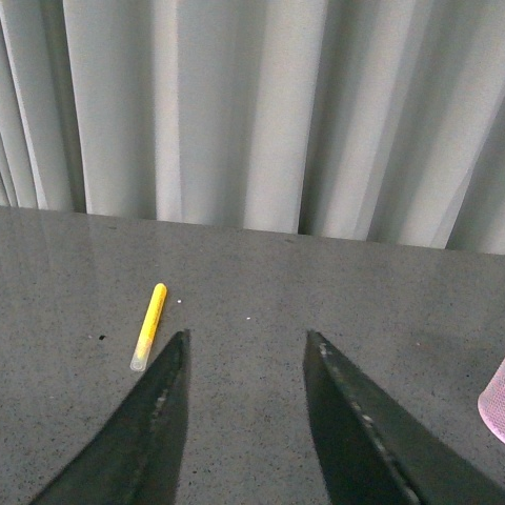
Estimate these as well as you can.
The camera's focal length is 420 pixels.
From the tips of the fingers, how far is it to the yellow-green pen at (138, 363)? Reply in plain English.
The gap between the jaw tips and the yellow-green pen is about 33.3 cm.

